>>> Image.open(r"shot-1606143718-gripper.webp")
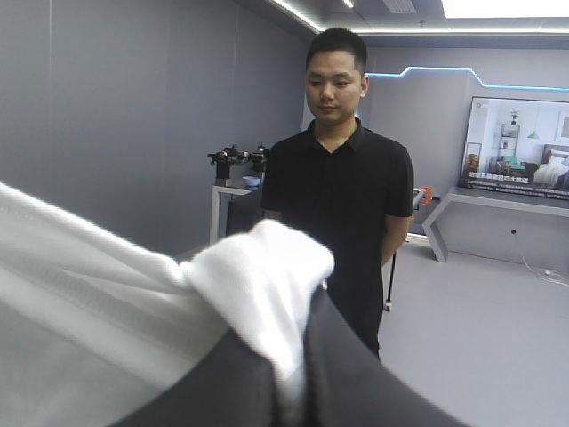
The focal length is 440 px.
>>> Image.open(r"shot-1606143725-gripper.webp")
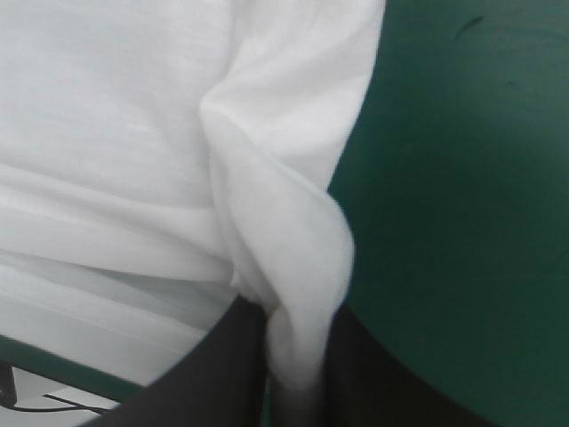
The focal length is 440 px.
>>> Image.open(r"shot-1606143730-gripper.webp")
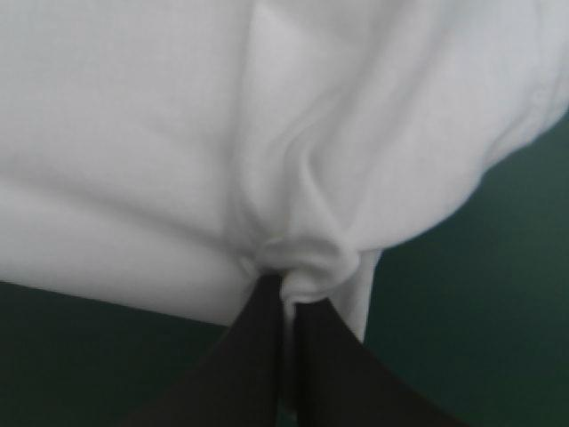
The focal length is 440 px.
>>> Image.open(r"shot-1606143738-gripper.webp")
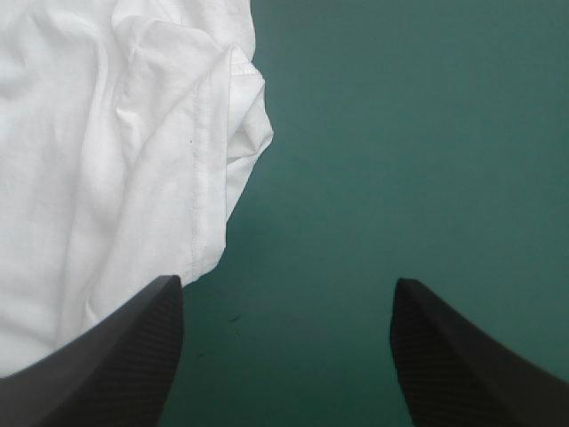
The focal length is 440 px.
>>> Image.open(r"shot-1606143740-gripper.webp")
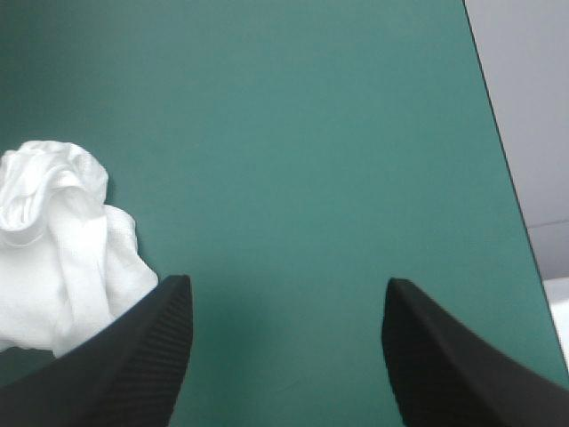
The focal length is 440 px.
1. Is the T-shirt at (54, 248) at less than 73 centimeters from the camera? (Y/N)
Y
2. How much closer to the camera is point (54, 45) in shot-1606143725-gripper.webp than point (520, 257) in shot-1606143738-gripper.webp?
22 centimeters
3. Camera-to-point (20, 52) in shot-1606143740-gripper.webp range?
35 centimeters
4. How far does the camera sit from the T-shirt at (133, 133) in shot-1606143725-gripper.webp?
12 centimeters
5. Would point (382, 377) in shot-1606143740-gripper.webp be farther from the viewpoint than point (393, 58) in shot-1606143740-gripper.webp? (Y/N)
N
